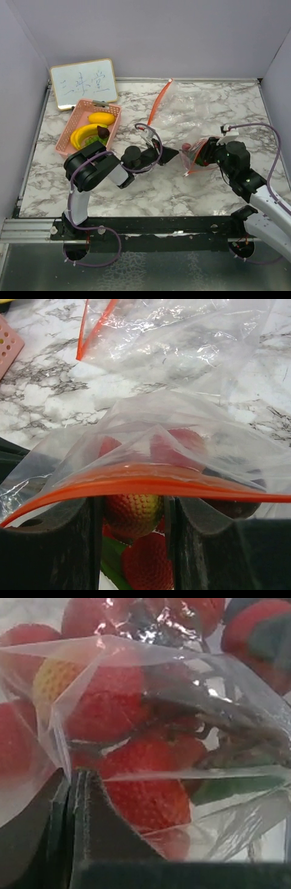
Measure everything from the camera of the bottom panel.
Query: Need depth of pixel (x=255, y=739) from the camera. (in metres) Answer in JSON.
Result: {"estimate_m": 0.152}
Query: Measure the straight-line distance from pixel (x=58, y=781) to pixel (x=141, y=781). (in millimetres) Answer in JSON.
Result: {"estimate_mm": 40}
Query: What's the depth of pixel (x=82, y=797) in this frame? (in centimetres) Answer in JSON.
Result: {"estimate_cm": 11.5}
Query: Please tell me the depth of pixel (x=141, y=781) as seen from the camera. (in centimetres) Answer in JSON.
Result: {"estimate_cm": 16.1}
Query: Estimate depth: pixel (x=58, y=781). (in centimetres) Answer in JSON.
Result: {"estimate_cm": 12.8}
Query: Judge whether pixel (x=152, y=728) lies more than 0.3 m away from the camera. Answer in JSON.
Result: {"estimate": false}
